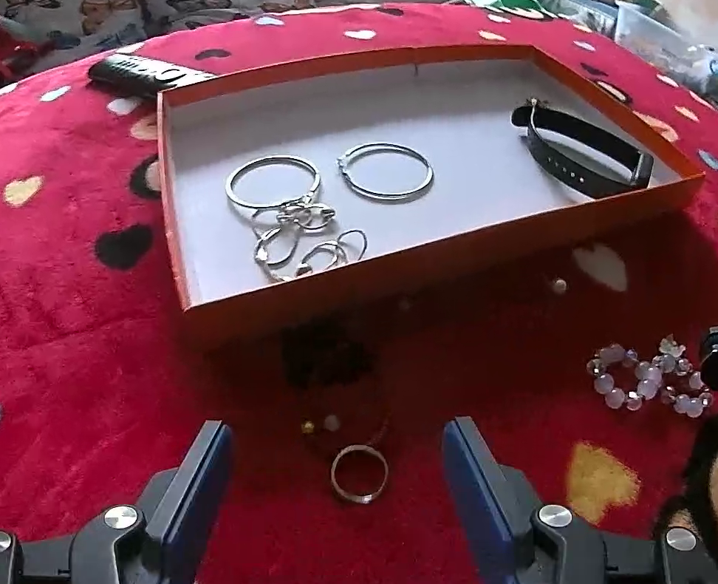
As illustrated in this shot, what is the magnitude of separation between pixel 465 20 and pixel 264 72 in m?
0.327

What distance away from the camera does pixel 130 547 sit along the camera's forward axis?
0.065 metres

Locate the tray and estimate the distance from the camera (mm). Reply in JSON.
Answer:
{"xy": [485, 253], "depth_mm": 182}

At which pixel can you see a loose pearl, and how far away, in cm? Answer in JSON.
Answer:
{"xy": [559, 284], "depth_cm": 18.7}

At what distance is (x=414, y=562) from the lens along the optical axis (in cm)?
11.8

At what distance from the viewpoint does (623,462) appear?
139 mm

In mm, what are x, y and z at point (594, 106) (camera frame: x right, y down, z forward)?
(177, -140, 289)

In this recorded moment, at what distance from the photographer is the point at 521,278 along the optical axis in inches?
7.62

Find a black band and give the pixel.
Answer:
(581,157)

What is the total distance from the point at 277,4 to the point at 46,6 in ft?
2.668

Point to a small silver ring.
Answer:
[360,475]

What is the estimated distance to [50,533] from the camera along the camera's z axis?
0.365 ft

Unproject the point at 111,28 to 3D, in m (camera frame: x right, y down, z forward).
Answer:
(-0.832, -0.915, 1.197)

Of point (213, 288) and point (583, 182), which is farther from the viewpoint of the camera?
point (583, 182)

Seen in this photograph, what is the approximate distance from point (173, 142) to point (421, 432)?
0.738 ft

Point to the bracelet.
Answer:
(644, 383)

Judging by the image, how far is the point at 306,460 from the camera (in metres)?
0.139

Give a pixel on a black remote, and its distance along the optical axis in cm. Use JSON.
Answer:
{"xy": [145, 72], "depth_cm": 30.3}

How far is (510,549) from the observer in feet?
0.223

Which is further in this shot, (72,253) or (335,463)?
(72,253)

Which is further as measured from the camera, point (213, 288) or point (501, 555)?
point (213, 288)

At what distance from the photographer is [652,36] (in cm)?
119.8

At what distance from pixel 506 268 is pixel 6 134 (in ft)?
1.294
